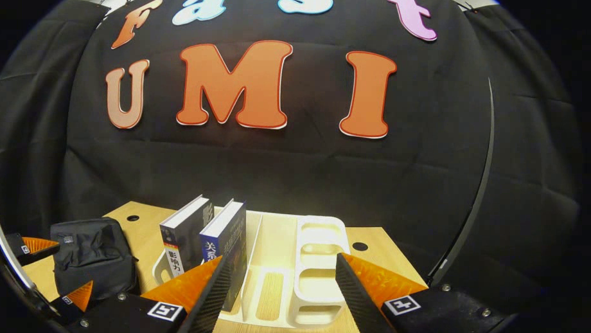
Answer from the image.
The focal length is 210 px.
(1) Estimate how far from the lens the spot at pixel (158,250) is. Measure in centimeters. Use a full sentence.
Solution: In this image, the depth of the spot at pixel (158,250) is roughly 46.0 cm.
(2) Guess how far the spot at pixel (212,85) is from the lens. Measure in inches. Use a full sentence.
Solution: In camera coordinates, the spot at pixel (212,85) has a depth of 20.9 in.
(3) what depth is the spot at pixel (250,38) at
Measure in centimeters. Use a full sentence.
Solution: The camera sees the spot at pixel (250,38) at a depth of 49.3 cm.
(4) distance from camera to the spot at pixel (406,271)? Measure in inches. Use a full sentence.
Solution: From the viewpoint of this photo, the spot at pixel (406,271) is 18.9 in away.
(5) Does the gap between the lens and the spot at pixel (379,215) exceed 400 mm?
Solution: yes
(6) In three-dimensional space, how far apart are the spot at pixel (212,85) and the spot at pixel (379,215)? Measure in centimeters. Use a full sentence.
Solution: The spot at pixel (379,215) lies at a distance from the spot at pixel (212,85) of about 74.0 cm.
